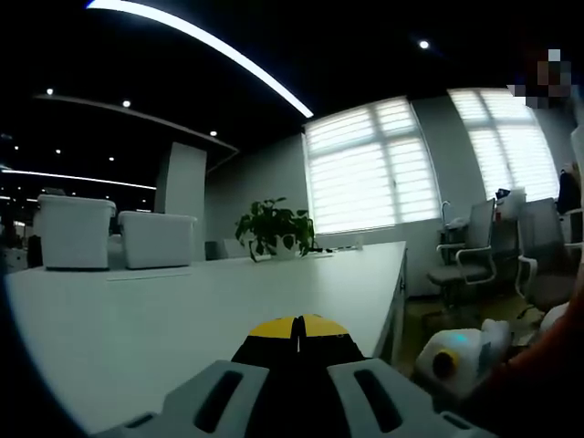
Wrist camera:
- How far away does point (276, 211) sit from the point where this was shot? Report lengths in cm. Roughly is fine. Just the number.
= 104
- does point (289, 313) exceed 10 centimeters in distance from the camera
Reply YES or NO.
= YES
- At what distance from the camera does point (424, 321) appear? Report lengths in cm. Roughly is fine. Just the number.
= 133
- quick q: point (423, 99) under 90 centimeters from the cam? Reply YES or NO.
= NO
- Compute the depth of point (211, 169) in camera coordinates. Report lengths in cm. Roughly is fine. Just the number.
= 409
